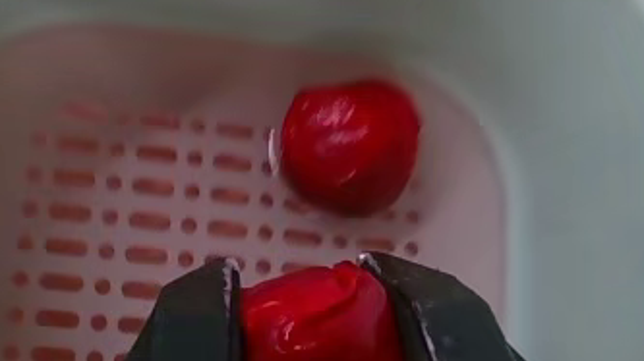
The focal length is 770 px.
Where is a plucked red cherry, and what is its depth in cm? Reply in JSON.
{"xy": [351, 132], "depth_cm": 17.0}
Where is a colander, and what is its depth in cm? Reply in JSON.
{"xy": [62, 39], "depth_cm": 18.4}
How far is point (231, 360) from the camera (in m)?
0.069
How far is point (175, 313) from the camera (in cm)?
7.6
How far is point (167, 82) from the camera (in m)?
0.185
